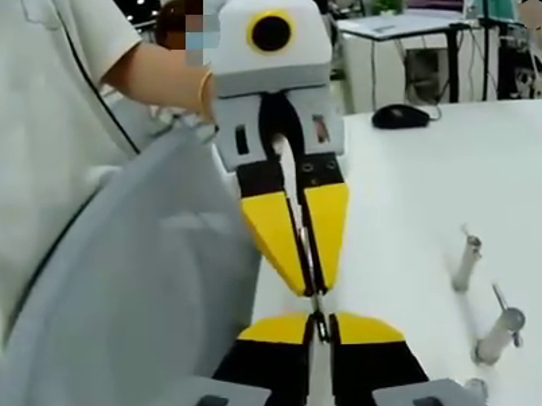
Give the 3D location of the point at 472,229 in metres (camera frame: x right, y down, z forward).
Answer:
(0.219, 0.032, 0.256)

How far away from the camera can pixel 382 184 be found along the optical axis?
1.183 feet

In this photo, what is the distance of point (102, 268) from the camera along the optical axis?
0.21 m

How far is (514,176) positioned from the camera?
28.7 centimetres

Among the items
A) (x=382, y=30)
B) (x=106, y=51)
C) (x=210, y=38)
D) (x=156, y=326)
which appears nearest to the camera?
(x=210, y=38)

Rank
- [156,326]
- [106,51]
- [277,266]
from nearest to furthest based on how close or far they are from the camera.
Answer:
1. [277,266]
2. [156,326]
3. [106,51]

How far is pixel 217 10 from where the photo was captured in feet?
0.51

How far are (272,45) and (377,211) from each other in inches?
9.53

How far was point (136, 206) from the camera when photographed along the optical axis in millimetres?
247

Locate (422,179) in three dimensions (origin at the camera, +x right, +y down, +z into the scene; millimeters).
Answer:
(203, -30, 343)

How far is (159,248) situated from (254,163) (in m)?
0.16

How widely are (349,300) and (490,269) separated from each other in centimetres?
14.5

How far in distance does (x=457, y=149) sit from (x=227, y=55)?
0.39 metres

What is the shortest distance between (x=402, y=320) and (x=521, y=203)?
0.727 ft

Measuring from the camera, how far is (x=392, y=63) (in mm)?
1722

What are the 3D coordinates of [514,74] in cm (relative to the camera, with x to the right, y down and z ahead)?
(187.9, -101.1, 145.6)

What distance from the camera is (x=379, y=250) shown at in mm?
278

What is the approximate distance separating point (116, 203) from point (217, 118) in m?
0.14

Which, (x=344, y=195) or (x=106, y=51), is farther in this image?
(x=106, y=51)

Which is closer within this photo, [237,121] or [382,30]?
[237,121]

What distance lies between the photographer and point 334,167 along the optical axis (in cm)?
13.8

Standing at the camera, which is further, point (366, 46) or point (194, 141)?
point (366, 46)

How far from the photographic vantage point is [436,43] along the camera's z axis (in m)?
1.50
